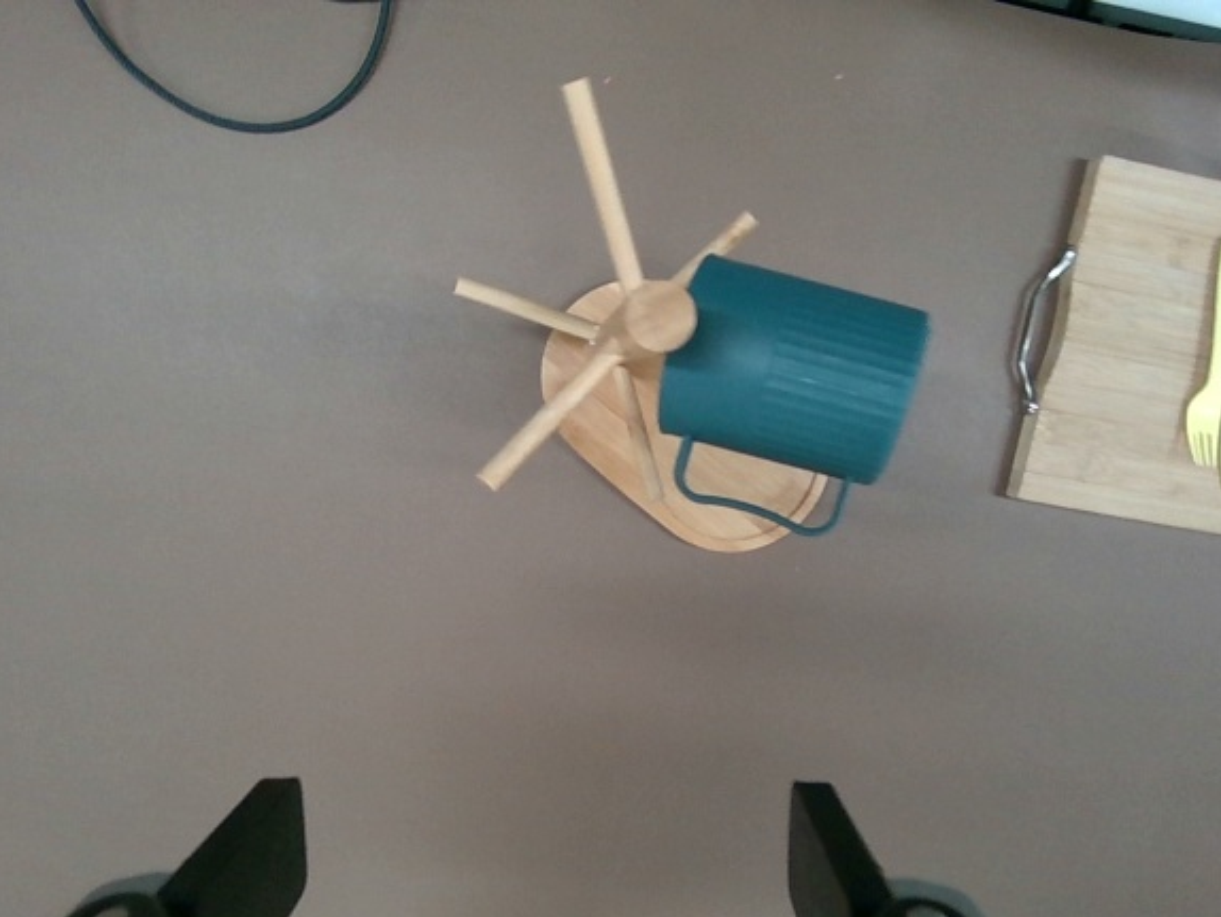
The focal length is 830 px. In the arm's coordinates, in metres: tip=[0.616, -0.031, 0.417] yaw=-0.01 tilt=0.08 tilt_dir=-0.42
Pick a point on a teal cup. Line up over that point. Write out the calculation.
Teal cup: pixel (796, 371)
Spot straight below the gripper: (538, 536)
Offset right in the picture ≈ 0.100 m
Offset up in the picture ≈ 0.099 m
Picture right, in the arm's axes = (cos(yaw), sin(yaw)) = (cos(-0.01), sin(-0.01)) = (1.000, -0.010)
Picture up, in the arm's axes = (-sin(yaw), cos(yaw)) = (0.010, 1.000)
Move = offset right * picture right + offset up * picture up = 0.100 * (1.000, -0.010) + 0.099 * (0.010, 1.000) = (0.101, 0.098) m
Target = tip + move = (0.616, -0.031) + (0.101, 0.098) = (0.717, 0.067) m
Distance to move = sqrt(0.101^2 + 0.098^2) = 0.141 m
Already lined up (within 0.02 m)? 0.141 >= 0.02, so no
